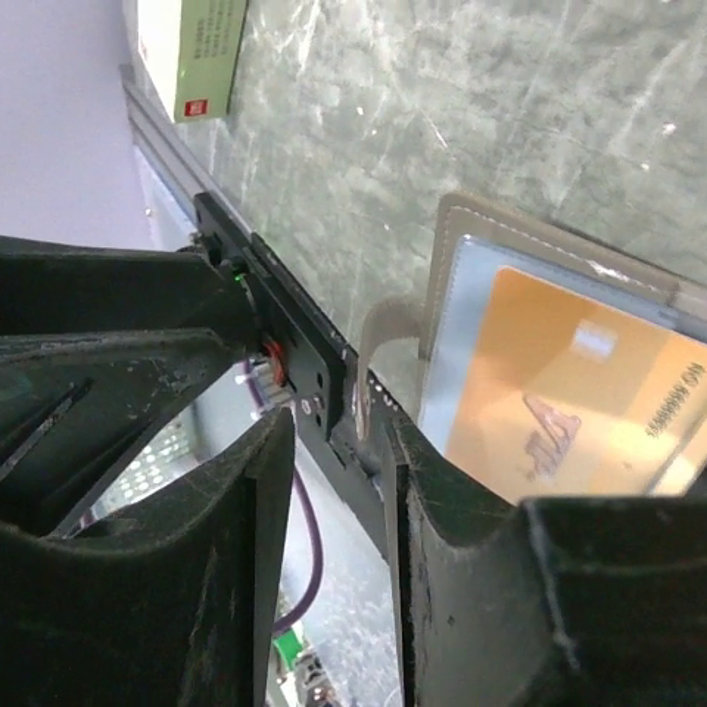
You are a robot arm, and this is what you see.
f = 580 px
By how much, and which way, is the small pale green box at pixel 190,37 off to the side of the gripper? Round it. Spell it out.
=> three inches left
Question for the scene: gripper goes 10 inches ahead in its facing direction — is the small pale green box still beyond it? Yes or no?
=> no
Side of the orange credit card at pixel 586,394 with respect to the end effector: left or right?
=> right
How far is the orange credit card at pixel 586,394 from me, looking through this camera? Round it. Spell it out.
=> six inches
